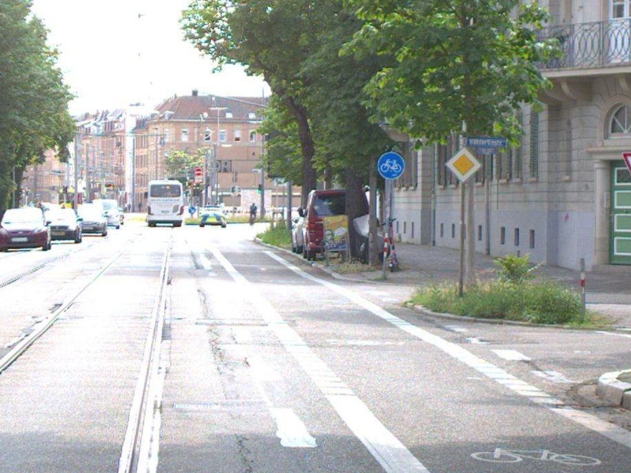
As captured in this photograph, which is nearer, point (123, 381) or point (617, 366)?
point (123, 381)

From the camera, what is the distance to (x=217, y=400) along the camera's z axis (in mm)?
18343

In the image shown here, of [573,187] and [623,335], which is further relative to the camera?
[573,187]

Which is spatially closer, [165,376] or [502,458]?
[502,458]

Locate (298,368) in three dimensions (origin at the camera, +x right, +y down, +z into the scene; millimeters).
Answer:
(-154, 1229, 22176)

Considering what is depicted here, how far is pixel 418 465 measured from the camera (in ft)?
46.3

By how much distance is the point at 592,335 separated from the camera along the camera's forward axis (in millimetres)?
29268

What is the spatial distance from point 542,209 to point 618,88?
25.4ft

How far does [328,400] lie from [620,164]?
34961mm

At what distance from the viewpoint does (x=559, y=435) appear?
16.4 meters

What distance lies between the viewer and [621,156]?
173 ft

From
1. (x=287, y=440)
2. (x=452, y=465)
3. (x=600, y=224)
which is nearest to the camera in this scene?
(x=452, y=465)

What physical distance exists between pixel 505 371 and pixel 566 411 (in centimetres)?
429

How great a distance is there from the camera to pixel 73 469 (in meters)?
13.5

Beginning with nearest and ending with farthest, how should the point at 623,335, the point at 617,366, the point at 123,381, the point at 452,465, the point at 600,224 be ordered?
the point at 452,465
the point at 123,381
the point at 617,366
the point at 623,335
the point at 600,224

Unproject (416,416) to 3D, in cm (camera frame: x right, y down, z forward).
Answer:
(74, 132, 1745)

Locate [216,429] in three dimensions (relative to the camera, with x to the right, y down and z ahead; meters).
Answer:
(-0.67, 1.31, 16.10)

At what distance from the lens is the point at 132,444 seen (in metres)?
14.9

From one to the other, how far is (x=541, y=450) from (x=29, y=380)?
21.0 ft

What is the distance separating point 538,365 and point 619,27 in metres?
29.4

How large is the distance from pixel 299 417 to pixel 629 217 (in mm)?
36366

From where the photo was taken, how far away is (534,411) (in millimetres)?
18524

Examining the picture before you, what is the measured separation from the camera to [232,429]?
1608 cm
